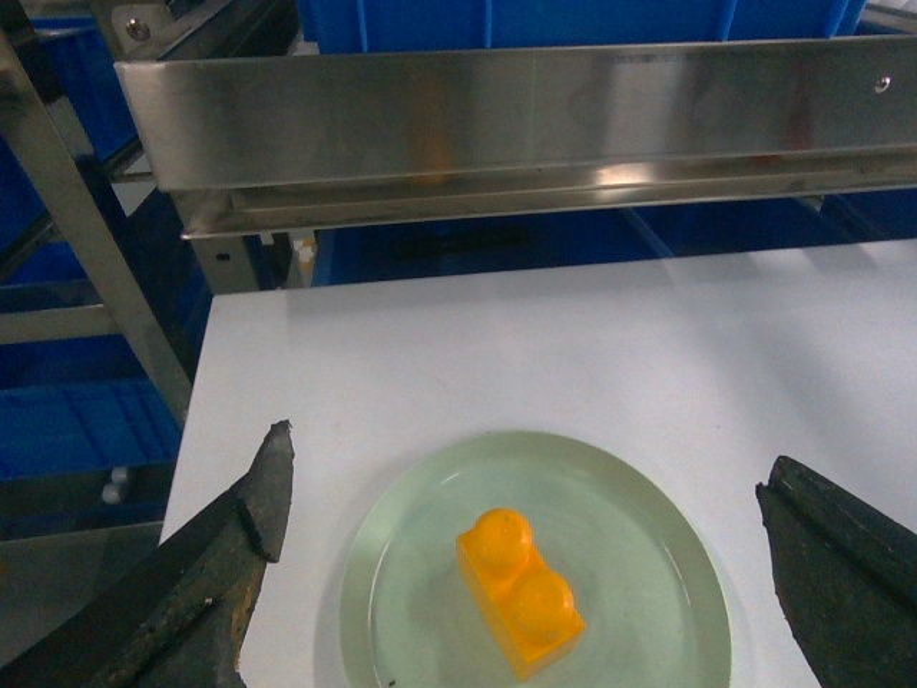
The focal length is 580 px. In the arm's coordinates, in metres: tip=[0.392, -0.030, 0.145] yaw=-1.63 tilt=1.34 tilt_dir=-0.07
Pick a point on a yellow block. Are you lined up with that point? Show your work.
Yellow block: pixel (519, 591)
Where the gripper would land, going straight down: below the picture
Error right in the picture ≈ 0.010 m
Error up in the picture ≈ 0.047 m
Picture right, in the arm's axes = (cos(yaw), sin(yaw)) = (cos(-1.63), sin(-1.63)) = (-0.059, -0.998)
Picture up, in the arm's axes = (-sin(yaw), cos(yaw)) = (0.998, -0.059)
Move = error right × picture right + error up × picture up = 0.010 × (-0.059, -0.998) + 0.047 × (0.998, -0.059) = (0.046, -0.013) m
Goal = tip + move = (0.392, -0.030) + (0.046, -0.013) = (0.438, -0.043) m
Length of the move = √(0.046² + (-0.013)²) = 0.048 m
Lined up (within 0.02 m)? 0.048 ≥ 0.02, so no
